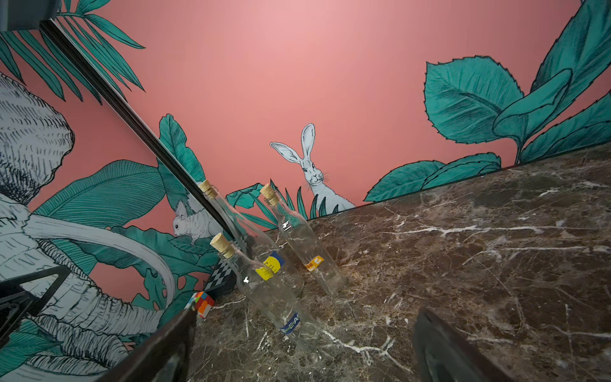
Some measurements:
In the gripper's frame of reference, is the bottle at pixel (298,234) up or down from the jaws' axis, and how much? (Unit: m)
down 0.154
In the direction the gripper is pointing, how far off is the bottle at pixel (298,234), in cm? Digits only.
27.2
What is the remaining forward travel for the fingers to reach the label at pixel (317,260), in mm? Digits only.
271
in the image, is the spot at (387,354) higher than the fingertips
no
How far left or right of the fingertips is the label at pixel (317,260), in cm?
right 2.6
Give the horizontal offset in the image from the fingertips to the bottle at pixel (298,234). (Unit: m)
left 0.012
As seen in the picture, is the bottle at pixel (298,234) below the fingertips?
no
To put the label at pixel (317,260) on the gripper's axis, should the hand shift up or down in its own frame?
down
